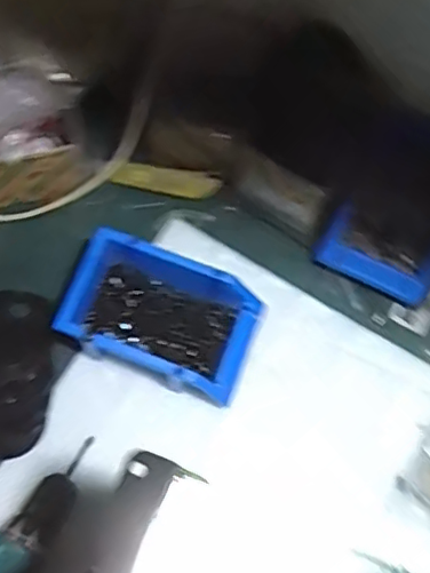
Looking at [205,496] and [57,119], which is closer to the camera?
[205,496]

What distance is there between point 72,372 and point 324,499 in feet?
0.925

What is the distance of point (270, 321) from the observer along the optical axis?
704 mm

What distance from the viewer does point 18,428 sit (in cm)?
63.7

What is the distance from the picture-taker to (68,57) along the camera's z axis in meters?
0.662

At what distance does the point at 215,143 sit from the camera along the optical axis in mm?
734

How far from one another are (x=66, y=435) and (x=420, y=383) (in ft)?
1.201

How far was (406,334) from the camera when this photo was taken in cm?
73.3

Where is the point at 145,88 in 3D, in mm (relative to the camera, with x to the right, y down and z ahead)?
(-64, -181, 620)

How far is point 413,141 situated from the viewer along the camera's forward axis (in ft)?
2.361

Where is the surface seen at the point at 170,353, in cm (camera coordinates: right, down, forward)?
(-4.5, 6.9, 67.6)

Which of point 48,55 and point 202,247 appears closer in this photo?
point 48,55

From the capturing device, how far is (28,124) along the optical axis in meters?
0.694

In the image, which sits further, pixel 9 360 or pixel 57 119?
pixel 57 119

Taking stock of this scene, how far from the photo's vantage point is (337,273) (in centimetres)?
72.8

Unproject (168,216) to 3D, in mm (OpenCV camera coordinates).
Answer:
(-53, -78, 755)

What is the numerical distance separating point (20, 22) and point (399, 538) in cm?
60.2

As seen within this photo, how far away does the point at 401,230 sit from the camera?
759 mm

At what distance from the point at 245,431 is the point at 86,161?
0.347 meters

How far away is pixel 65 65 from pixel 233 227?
24.9 centimetres

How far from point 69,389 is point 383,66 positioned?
449 mm
